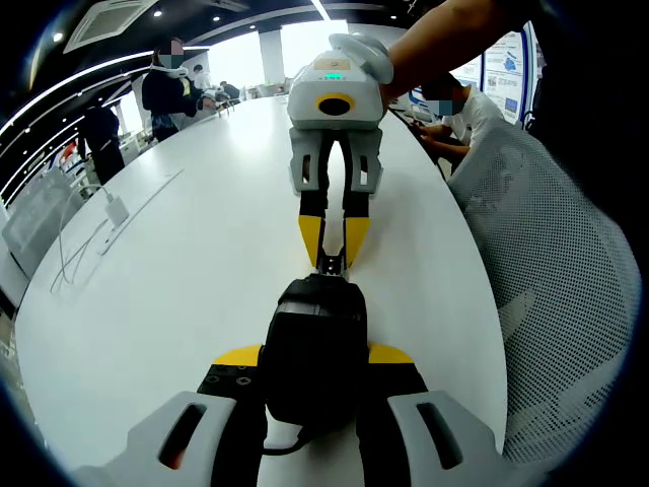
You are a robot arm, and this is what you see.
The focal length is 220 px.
the surface at x=381, y=189 vs the case at x=315, y=347 nearer camera: The case at x=315, y=347.
point-to-point distance the surface at x=381, y=189–the surface at x=208, y=95: 51.1 inches.
closer one (the surface at x=377, y=182, the surface at x=208, y=95): The surface at x=377, y=182.
